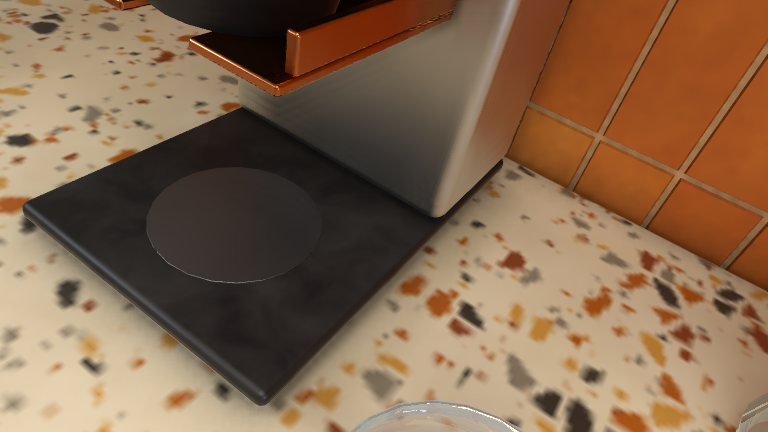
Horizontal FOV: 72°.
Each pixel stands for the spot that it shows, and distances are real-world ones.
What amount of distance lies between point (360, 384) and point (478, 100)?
0.637ft

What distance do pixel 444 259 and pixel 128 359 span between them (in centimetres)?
23.1

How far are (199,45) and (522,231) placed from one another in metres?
0.323

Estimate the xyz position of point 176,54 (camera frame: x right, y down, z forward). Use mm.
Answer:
(-226, -176, 580)

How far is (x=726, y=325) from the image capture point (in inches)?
16.84

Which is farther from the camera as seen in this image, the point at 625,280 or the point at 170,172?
the point at 625,280

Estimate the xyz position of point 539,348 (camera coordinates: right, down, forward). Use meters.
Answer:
(0.109, 0.093, 0.373)

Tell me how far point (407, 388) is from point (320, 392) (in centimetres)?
5.4

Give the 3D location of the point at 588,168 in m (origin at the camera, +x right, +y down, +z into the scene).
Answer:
(0.198, -0.046, 0.516)

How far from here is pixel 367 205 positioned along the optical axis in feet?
1.372

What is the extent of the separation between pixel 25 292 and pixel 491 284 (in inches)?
12.37

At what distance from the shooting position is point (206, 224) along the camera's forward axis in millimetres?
368

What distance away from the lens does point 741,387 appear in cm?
38.2

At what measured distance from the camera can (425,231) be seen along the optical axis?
0.409m

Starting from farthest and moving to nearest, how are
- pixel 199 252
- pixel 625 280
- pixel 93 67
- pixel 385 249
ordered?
1. pixel 93 67
2. pixel 625 280
3. pixel 385 249
4. pixel 199 252

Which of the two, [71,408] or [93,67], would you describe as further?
[93,67]

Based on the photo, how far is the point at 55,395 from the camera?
0.285 m

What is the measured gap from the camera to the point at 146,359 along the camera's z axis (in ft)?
1.018

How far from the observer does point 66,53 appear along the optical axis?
0.539 metres

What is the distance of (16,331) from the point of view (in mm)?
308

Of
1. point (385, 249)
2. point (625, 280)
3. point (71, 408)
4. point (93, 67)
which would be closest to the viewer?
point (71, 408)

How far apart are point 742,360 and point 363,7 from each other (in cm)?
38.1

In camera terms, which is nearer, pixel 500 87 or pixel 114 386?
pixel 114 386
